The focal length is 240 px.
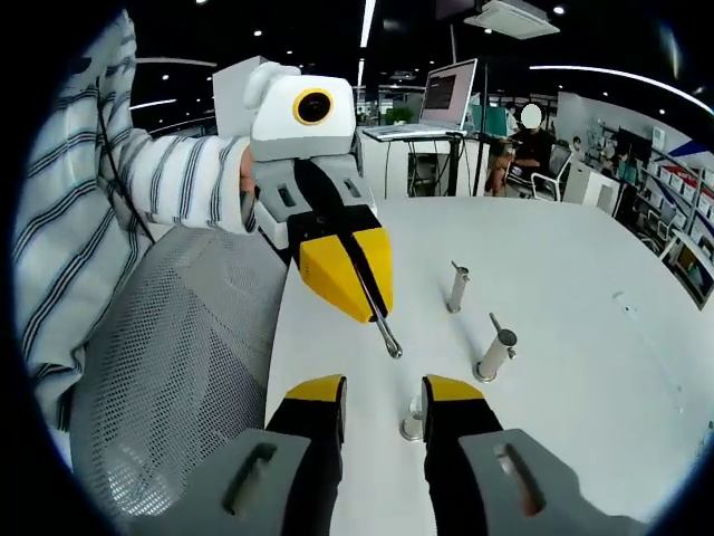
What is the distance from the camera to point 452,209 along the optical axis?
533 millimetres

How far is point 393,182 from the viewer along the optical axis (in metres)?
2.061

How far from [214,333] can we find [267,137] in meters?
0.218

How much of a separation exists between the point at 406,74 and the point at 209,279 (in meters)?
5.400

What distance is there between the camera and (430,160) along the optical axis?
2334mm

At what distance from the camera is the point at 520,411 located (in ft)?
0.565

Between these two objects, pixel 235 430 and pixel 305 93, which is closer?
pixel 305 93

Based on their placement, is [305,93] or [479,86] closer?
[305,93]

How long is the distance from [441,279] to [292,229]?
26.2cm

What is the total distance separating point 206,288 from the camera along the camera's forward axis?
0.240 metres

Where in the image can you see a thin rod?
(385, 328)

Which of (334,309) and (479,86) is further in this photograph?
(479,86)

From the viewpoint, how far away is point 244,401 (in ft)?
0.695

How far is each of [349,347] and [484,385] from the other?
0.152 metres

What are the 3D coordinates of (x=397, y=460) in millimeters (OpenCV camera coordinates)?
(21, 158, 154)

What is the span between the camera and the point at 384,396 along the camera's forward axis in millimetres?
205

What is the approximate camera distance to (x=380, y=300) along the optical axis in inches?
4.49

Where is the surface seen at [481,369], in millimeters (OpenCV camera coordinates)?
(109, 95, 205)
